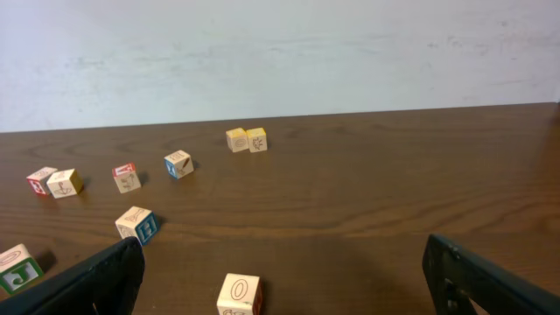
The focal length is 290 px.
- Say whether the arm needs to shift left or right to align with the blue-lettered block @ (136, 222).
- left
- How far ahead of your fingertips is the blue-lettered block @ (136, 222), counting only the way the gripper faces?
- ~18.3 centimeters
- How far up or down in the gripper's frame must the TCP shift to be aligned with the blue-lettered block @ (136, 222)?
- down by 12.7 centimeters
